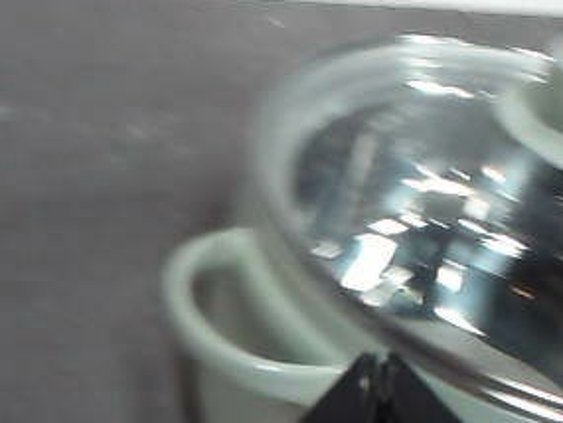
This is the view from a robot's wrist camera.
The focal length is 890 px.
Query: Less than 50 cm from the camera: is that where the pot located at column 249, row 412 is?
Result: Yes.
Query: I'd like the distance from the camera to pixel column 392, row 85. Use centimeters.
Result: 39.0 cm.
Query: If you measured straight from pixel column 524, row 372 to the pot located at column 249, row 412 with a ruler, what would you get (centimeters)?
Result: 17.8 cm.
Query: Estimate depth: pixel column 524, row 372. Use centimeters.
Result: 43.0 cm.
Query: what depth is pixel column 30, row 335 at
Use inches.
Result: 16.5 in.
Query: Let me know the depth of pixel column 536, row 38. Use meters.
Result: 0.818 m.
